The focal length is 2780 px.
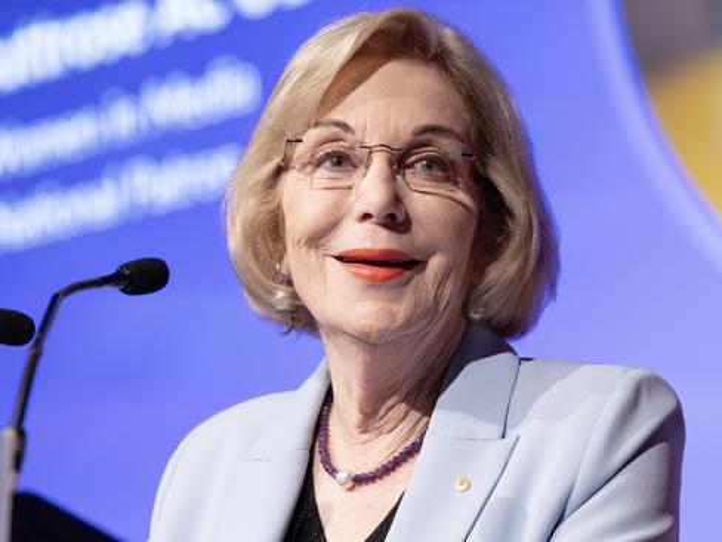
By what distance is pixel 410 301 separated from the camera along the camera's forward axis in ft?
15.8

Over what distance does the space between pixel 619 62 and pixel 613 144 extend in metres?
0.21

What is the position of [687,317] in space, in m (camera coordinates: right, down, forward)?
(0.81, 0.12, 6.87)

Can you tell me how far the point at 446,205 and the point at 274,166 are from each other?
0.51 metres

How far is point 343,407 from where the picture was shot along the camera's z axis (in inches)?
207

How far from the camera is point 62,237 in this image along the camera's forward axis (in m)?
9.30

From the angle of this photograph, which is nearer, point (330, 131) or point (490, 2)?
point (330, 131)

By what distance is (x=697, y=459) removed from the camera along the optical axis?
269 inches

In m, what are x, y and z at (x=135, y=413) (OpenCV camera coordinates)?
(-0.73, 0.46, 8.96)

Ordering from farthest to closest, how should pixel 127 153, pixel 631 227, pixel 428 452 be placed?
pixel 127 153
pixel 631 227
pixel 428 452

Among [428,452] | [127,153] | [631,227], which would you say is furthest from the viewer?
[127,153]

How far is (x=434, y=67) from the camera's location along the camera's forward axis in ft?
16.8

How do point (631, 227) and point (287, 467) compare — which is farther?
point (631, 227)

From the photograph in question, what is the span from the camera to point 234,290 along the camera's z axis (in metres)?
8.71

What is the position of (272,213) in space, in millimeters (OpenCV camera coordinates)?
(-172, -111, 5435)

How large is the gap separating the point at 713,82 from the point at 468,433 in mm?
2275

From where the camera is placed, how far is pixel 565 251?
7273 mm

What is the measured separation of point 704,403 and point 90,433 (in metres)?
2.83

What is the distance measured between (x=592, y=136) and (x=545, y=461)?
2.74 meters

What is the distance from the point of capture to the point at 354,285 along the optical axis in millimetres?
4832

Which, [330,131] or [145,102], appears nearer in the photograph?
[330,131]

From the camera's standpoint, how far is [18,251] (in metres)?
9.48

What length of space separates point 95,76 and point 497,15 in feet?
6.89
